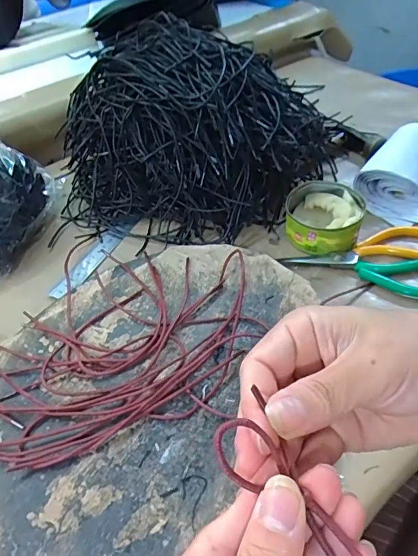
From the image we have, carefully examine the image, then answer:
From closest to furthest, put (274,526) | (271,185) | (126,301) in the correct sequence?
1. (274,526)
2. (126,301)
3. (271,185)

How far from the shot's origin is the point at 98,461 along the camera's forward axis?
1.029 feet

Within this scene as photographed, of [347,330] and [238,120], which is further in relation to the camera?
[238,120]

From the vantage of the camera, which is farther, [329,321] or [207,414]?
[207,414]

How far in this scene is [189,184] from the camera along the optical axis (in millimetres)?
460

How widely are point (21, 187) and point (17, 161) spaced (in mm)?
29

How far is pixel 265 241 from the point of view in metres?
0.480

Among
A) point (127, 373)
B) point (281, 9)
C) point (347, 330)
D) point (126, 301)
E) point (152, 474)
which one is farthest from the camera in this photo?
point (281, 9)

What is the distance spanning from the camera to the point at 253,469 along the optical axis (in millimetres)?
159

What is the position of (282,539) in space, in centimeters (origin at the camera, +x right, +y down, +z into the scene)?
(2.4, 8.5, 13.8)

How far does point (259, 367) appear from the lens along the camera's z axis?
186 mm

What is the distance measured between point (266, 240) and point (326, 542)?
35.9 centimetres

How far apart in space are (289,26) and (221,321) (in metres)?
0.531

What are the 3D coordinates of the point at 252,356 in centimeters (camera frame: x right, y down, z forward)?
(1.9, 3.5, 19.1)

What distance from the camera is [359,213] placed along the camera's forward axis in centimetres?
44.8

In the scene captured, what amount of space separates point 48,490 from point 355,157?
505mm

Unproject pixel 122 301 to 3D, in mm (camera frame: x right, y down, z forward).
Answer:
(-85, 23, 416)

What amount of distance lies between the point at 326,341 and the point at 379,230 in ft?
1.074

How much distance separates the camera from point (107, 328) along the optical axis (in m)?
0.396

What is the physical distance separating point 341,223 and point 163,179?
7.74 inches

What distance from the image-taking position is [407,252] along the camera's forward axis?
44.6 cm

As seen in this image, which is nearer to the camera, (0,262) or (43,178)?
(0,262)

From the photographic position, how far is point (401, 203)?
19.35 inches
